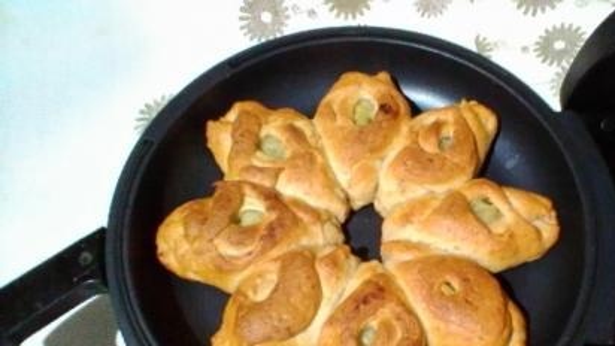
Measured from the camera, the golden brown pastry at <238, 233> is 60.6 cm away.
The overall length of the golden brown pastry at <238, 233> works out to 10.0 cm.
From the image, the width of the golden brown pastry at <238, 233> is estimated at 5.2 cm.
